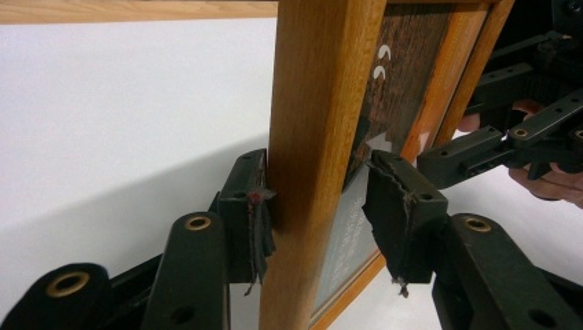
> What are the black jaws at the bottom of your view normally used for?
Gripping and holding objects
> Looking from the camera, how much further away is the spot at pixel (157, 167) than the spot at pixel (244, 212)?
0.131 m.
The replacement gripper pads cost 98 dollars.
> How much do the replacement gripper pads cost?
The replacement gripper pads cost 98 dollars.
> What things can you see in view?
Gripper fingers, wooden frame, white surface, another black gripper, a hand
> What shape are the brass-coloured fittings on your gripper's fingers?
Round, like rings
> Which is at a greater distance from the camera, the spot at pixel (250, 92) or the spot at pixel (530, 158)?
The spot at pixel (250, 92).
> So which is further, the spot at pixel (567, 15) or the wooden rail near (322, 103)?
The spot at pixel (567, 15).
